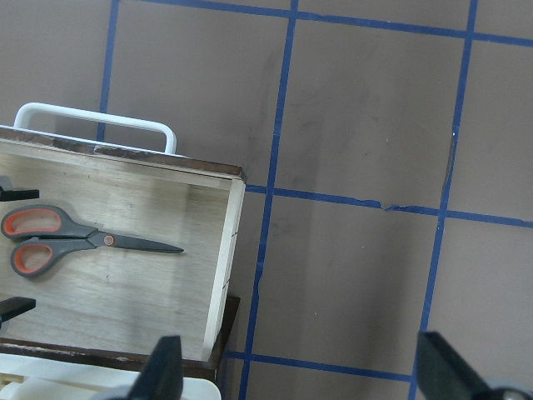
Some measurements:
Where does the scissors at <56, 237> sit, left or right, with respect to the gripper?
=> left
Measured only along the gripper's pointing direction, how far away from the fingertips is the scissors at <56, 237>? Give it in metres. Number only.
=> 0.264
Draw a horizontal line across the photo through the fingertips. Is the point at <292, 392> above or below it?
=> below
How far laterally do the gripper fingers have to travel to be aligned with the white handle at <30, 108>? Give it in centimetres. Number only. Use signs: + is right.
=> -26.0
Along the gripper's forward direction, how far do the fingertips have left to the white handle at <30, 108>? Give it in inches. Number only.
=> 9.9
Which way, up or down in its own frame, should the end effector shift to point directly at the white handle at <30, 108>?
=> up
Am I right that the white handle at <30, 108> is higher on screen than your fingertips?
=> yes
